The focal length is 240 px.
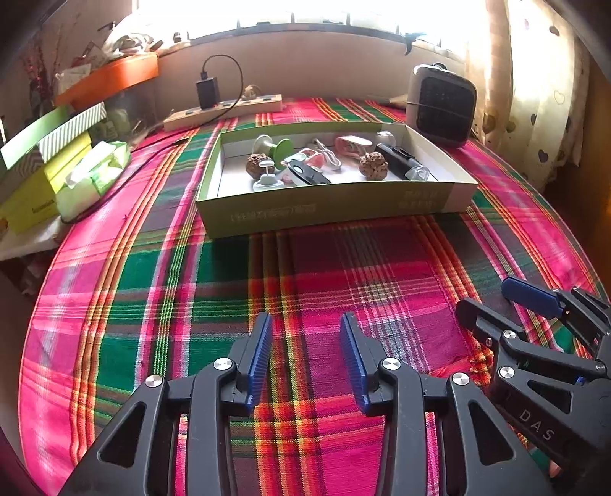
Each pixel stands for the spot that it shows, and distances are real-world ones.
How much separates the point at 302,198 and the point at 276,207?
0.061 feet

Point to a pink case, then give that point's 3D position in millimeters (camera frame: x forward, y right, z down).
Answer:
(353, 145), at (235, 53, -127)

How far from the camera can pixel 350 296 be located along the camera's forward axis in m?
0.141

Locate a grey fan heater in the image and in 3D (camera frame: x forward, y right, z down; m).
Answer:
(441, 105), at (0.261, 0.209, -0.239)

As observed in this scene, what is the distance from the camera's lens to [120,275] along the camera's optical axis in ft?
0.491

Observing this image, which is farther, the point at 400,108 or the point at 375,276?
the point at 400,108

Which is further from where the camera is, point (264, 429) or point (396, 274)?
point (396, 274)

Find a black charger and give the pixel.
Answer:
(207,93)

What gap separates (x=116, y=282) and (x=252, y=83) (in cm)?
57.3

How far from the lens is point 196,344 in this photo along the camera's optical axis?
4.72 inches

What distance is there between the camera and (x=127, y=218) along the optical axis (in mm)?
195

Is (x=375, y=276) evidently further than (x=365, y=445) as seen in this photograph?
Yes

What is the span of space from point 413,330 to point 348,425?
6.6 cm

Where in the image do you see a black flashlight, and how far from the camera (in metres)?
[399,161], 0.218 metres

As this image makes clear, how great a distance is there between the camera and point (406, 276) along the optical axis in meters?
0.150

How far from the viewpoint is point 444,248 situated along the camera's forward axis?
0.545 feet

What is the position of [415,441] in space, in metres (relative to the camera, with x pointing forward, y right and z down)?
(0.042, 0.028, 0.046)

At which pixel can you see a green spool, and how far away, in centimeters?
[282,150], 21.2 centimeters

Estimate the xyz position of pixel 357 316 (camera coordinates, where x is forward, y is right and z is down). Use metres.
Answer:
(0.133, 0.030, 0.033)

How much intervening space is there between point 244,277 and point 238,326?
0.035 meters

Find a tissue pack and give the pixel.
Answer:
(96, 176)

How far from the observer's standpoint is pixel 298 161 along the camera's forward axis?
0.629 feet

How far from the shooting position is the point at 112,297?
0.448ft
